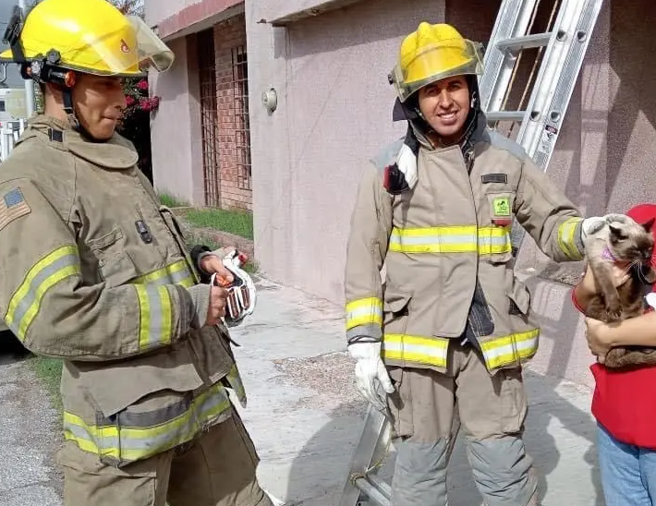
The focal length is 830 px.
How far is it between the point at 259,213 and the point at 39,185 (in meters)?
7.16

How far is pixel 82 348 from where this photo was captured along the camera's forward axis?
6.13ft

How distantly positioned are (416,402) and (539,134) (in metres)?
1.39

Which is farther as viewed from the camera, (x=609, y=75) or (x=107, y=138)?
(x=609, y=75)

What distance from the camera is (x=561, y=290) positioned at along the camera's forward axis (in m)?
4.81

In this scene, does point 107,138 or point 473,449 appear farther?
point 473,449

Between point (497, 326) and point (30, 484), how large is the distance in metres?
2.69

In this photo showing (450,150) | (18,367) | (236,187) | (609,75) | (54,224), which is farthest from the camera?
(236,187)

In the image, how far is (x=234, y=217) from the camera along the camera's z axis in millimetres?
11480

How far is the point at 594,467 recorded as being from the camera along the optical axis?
3773 mm

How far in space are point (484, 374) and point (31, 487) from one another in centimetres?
255

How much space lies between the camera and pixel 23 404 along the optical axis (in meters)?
5.38

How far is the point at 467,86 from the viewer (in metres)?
2.63

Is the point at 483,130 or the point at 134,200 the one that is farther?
the point at 483,130

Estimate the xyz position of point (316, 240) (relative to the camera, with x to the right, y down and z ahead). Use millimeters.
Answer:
(-106, -117, 7846)

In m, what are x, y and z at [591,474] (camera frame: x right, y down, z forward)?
(1.21, 1.01, 3.71)

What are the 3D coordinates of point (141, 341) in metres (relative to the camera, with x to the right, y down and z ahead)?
(-0.42, 0.20, 1.91)

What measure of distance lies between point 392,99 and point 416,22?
644 mm

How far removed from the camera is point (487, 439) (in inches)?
105

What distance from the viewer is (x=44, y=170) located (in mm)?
1944

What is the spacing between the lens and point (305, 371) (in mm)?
5599

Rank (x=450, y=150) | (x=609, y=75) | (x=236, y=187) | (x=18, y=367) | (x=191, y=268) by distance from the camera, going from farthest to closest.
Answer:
(x=236, y=187) > (x=18, y=367) > (x=609, y=75) > (x=450, y=150) > (x=191, y=268)

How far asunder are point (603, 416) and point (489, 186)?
0.82m
